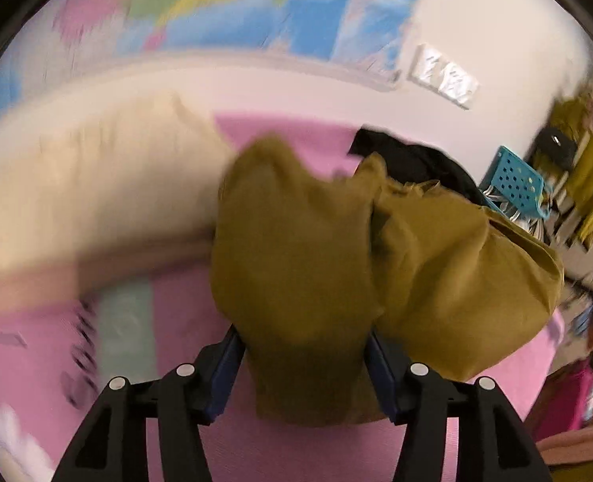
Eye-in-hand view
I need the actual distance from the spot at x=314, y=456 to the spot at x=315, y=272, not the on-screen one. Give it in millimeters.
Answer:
133 mm
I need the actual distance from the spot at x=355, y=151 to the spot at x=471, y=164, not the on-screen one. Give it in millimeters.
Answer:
510 mm
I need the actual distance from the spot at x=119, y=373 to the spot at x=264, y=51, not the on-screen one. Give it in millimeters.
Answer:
409 mm
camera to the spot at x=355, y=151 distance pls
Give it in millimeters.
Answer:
428 mm
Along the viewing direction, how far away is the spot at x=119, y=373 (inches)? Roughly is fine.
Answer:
5 in
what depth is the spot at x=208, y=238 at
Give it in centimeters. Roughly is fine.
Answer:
21 cm
